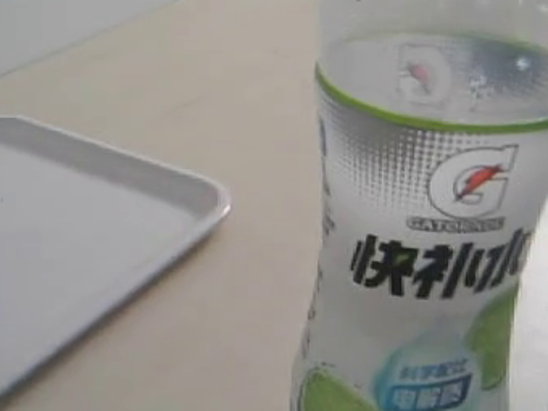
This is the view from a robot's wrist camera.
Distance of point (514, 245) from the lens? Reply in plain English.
Maybe 20.6 cm.
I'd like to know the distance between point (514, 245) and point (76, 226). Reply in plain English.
Roughly 25.3 cm.
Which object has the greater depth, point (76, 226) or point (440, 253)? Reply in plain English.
Point (76, 226) lies farther out.
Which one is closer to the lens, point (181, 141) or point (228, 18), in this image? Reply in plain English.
That would be point (181, 141).
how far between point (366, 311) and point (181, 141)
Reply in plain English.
About 28.8 cm, straight-line.
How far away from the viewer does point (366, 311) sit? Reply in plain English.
Close to 21.6 cm.
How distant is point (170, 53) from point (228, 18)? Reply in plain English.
9.4 cm or so.
